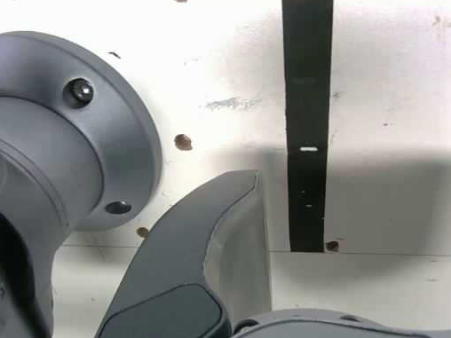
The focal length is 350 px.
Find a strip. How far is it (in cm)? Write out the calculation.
Pixel: (307, 125)
Edge pixels: (286, 122), (328, 122)
Span in the image = 328 - 286 = 42 px
True span ≈ 2.0 cm
Depth = focal length × true span / span in the image = 350 × 2.0 / 42 = 16.7 cm
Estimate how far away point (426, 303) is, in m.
0.23
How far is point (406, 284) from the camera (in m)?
0.22
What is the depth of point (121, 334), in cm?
6.7
